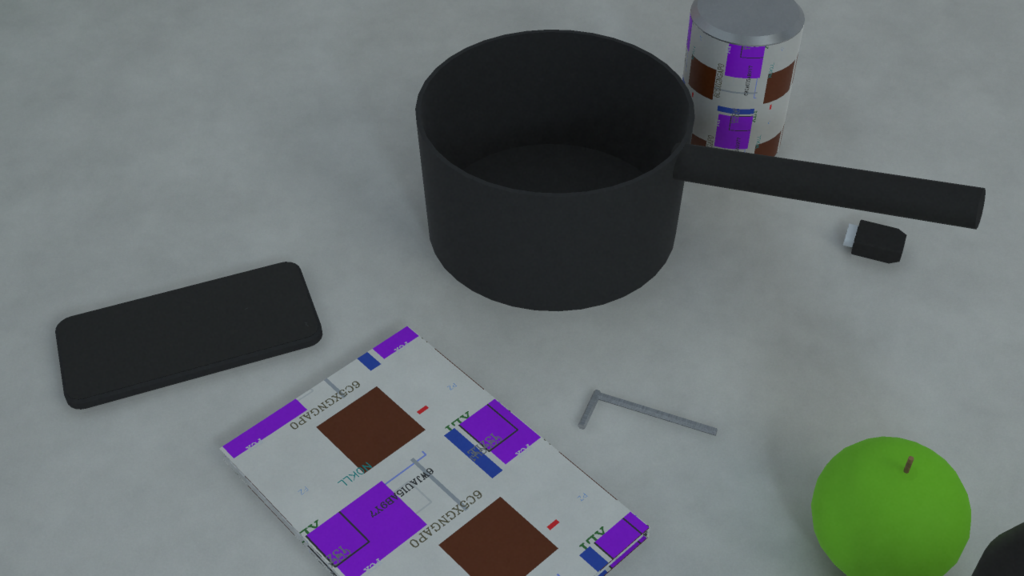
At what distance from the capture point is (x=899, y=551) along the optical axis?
534 millimetres

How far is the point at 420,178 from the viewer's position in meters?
0.806

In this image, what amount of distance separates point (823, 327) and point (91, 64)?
0.593 meters

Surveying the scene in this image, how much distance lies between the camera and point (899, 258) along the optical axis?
73.8 centimetres

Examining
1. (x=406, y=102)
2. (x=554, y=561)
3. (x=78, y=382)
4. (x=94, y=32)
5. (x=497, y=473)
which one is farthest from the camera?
(x=94, y=32)

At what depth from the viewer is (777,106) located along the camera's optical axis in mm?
774

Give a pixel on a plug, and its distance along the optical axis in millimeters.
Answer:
[875, 242], 738 millimeters

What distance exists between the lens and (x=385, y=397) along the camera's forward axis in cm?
65.4

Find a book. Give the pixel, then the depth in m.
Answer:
(426,477), 0.615 m

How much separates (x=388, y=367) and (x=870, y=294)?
0.303 metres

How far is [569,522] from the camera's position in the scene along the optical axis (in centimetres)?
59.4

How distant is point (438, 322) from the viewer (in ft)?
2.326

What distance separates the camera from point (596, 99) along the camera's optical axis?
0.792 metres

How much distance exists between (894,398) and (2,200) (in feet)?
1.957

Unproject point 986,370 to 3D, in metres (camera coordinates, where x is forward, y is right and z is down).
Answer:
(0.678, 0.278, 0.049)

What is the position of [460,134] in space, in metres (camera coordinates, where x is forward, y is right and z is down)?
(0.785, -0.035, -0.104)

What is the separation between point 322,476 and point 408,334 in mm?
109

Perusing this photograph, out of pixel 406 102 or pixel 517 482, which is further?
pixel 406 102
